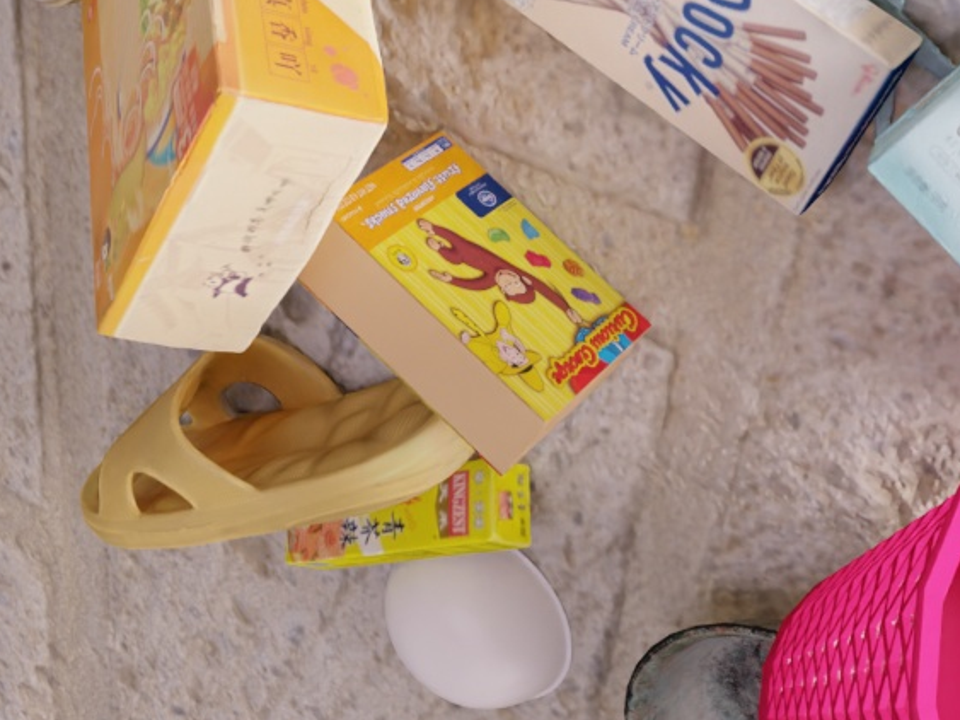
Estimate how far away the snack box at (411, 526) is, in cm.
78.0
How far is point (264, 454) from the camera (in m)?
0.737
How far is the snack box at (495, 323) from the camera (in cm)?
66.2
